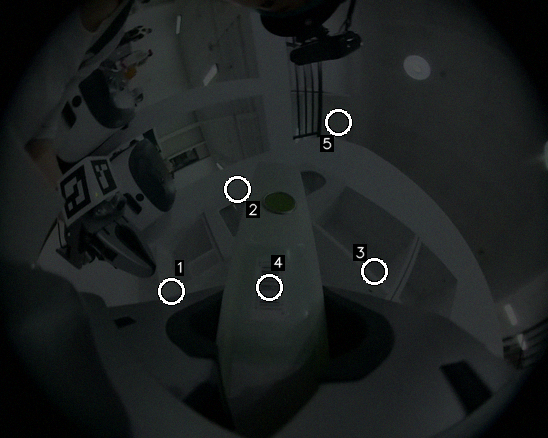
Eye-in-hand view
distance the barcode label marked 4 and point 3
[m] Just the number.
0.7
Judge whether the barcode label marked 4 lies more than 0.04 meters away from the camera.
yes
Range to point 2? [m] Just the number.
1.1
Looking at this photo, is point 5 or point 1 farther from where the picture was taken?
point 5
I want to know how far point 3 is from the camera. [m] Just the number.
0.5
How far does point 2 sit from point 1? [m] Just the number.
0.9
